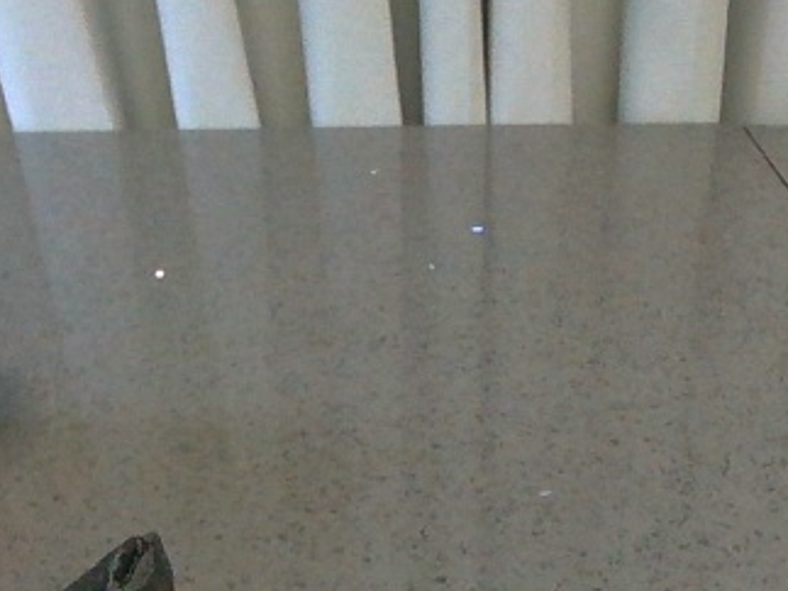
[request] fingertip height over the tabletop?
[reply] 0.16 metres
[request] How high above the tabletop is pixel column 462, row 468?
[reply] 0.00 metres
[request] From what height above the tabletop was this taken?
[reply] 0.23 metres
